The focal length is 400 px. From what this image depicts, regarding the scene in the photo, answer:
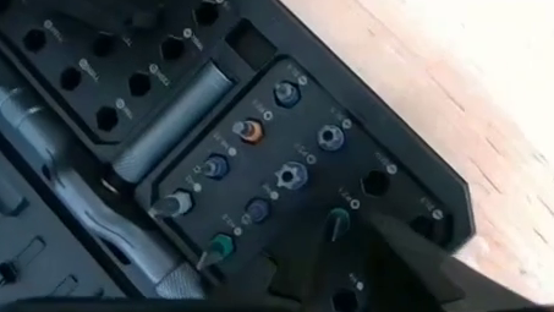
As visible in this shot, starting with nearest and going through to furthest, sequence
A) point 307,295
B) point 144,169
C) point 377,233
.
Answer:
point 307,295
point 377,233
point 144,169

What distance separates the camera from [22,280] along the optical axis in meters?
0.118

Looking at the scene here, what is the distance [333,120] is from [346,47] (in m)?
0.035

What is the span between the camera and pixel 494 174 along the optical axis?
0.393ft

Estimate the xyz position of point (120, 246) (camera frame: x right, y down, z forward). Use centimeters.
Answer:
(-4.2, 2.4, 10.8)

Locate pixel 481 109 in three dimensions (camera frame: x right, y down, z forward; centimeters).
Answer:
(6.4, -1.5, 12.1)

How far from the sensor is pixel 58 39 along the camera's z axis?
0.115 metres

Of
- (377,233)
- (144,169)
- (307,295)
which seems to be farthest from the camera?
(144,169)

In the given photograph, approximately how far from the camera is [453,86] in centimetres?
12.2

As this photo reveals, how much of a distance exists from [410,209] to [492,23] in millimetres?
68

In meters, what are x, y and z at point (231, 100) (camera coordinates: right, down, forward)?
(-0.012, -0.015, 0.108)

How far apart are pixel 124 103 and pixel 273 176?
0.047 meters

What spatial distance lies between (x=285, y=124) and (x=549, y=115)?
0.273 feet

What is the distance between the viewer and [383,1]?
0.411 feet

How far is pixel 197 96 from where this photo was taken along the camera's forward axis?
0.107 meters

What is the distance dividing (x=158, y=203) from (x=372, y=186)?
57 mm

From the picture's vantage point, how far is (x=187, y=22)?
111 millimetres

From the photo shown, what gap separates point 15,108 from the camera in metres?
0.113

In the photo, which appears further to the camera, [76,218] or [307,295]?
[76,218]

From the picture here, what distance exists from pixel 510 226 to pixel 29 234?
0.143 meters

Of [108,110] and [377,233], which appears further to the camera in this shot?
[108,110]

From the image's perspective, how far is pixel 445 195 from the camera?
0.098m

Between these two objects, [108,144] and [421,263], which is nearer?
[421,263]
